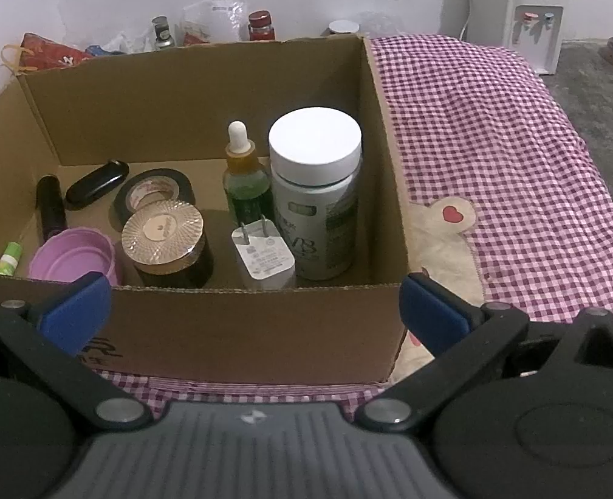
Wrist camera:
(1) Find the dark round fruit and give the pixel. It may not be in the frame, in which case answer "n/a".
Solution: n/a
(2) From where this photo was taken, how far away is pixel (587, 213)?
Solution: 13.3 in.
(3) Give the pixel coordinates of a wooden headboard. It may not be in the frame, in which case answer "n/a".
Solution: n/a
